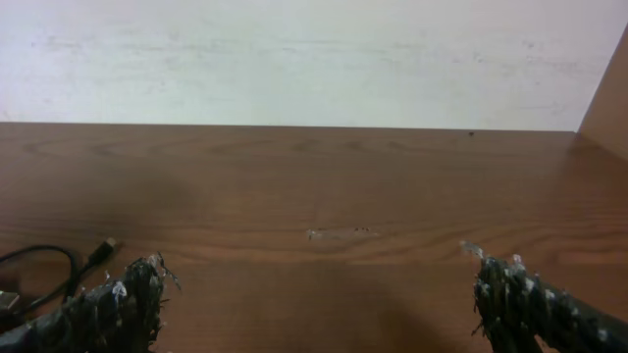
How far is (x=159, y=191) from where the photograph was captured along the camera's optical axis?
1.373 feet

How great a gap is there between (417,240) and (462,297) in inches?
3.05

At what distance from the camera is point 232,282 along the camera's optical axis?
0.978 feet

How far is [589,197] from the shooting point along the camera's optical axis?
441 millimetres

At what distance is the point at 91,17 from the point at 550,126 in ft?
2.813

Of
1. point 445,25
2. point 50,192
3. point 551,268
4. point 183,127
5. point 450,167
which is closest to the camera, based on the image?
point 551,268

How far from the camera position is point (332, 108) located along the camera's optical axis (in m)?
0.598

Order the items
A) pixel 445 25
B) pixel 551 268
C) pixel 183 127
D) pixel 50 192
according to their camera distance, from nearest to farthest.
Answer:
1. pixel 551 268
2. pixel 50 192
3. pixel 445 25
4. pixel 183 127

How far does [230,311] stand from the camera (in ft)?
0.892

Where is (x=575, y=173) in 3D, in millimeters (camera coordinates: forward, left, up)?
(496, -416, 3)

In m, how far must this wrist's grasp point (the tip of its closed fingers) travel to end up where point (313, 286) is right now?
0.213

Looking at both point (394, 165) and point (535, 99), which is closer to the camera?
point (394, 165)

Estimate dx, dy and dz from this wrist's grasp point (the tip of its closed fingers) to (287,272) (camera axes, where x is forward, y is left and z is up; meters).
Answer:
(0.215, 0.023, -0.060)

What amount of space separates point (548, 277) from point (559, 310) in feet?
1.066

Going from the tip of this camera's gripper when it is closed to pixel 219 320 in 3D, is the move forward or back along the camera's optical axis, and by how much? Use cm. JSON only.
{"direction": "forward", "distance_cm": 17.0}

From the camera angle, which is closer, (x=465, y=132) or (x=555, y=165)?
(x=555, y=165)

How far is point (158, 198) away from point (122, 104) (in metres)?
0.281

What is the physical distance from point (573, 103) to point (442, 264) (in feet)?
1.712

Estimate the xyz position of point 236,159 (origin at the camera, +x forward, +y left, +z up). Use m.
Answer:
(0.496, 0.115, 0.025)

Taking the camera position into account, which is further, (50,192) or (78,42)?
(78,42)

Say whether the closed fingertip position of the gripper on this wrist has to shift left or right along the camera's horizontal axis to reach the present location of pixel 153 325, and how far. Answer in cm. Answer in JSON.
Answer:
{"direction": "left", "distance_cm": 4.7}

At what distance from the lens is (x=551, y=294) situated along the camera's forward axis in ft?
0.217

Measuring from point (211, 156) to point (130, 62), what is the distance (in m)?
0.229

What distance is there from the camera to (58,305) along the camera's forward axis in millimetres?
271

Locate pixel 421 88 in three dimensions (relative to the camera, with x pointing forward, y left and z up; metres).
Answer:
(0.584, -0.203, 0.159)

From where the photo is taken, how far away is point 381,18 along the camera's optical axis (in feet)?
1.713

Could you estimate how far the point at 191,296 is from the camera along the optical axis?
283 millimetres
